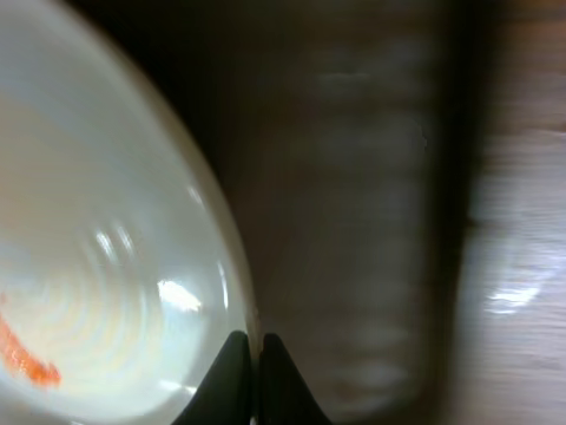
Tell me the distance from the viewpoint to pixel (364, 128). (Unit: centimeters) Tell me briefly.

The distance from the camera to pixel (364, 128) is 9.9 centimeters.

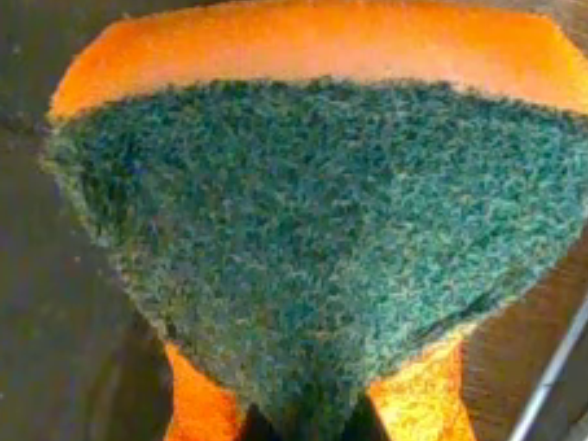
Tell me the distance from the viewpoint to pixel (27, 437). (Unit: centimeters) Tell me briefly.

The distance from the camera to pixel (27, 437) is 23.5 centimeters.

